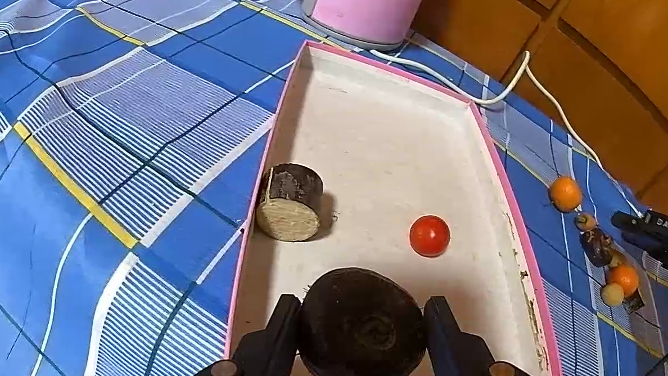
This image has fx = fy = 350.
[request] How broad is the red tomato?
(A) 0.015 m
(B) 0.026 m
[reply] B
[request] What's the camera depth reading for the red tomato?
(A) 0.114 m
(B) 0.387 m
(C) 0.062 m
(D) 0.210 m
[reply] D
